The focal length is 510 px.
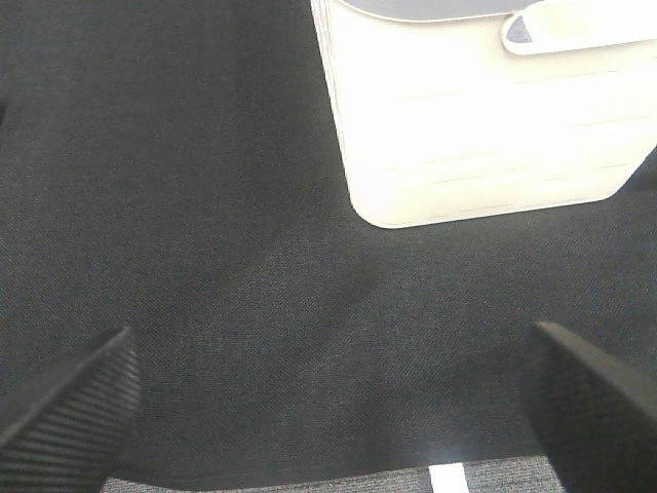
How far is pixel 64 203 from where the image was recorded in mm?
423

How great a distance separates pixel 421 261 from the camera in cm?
38.7

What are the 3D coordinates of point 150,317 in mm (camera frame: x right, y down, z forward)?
(-126, 63, 365)

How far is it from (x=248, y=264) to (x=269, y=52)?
0.249 metres

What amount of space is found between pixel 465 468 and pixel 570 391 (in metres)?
0.243

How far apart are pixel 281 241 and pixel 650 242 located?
0.279 m

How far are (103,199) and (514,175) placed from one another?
1.052 ft

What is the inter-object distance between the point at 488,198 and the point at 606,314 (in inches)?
4.44

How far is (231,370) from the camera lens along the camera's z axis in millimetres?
343

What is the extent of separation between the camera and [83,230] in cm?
40.8

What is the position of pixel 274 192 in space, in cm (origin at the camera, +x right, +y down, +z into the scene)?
(-4.5, -3.0, 42.6)

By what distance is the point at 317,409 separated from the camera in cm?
32.8

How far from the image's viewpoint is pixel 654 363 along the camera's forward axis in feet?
1.115

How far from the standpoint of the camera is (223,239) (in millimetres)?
401

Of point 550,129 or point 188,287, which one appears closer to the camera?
point 550,129

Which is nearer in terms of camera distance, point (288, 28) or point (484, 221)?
point (484, 221)

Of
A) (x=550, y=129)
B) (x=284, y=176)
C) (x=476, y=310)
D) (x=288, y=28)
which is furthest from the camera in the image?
(x=288, y=28)

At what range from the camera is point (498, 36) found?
0.242 meters

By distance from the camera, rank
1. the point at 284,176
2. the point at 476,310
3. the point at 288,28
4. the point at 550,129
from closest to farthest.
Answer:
the point at 550,129, the point at 476,310, the point at 284,176, the point at 288,28

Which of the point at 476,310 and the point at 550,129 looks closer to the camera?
the point at 550,129

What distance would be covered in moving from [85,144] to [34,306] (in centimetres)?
15.8

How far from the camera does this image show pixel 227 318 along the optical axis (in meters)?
0.364

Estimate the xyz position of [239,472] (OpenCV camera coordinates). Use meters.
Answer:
(-0.053, 0.145, 0.308)
